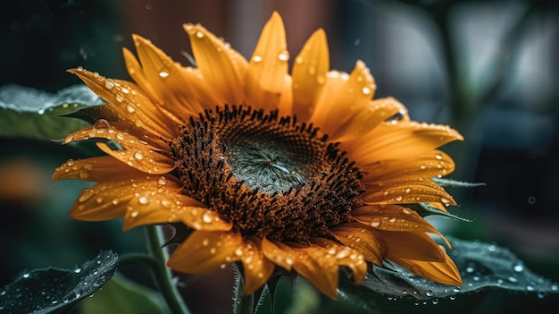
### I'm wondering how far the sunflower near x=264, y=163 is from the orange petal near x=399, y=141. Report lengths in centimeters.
It's about 5.6 cm.

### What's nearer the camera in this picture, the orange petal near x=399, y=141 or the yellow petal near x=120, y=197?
The yellow petal, I think.

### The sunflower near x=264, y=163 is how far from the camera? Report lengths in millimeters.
That's 441 mm.

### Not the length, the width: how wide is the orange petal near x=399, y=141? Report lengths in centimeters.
The orange petal near x=399, y=141: about 1.3 cm.

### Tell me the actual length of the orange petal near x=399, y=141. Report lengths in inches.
around 1.9 in

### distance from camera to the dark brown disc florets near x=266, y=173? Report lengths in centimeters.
Depth: 43.0 cm.

